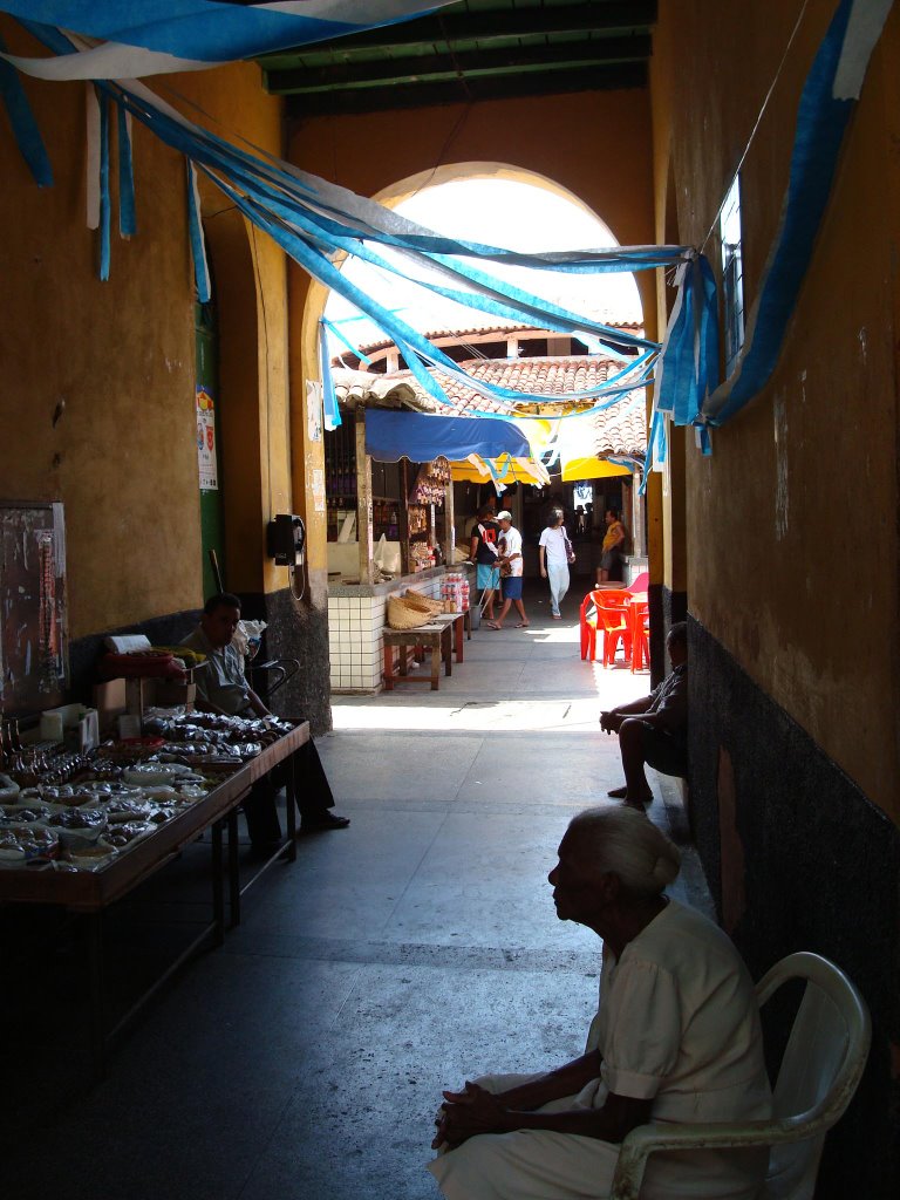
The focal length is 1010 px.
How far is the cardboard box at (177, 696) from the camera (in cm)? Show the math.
Opposite edges: (153, 694), (195, 694)
Actual size ≈ 22.9 cm
Size in the image = 195 − 153 = 42 px
Distance = focal length × actual size / size in the image = 1010 × 22.9 / 42 = 550.7 cm
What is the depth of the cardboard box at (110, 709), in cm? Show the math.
Opposite edges: (110, 680), (112, 731)
Actual size ≈ 25.8 cm
Size in the image = √((112 − 110)² + (731 − 680)²) = 51 px
Distance = focal length × actual size / size in the image = 1010 × 25.8 / 51 = 510.9 cm
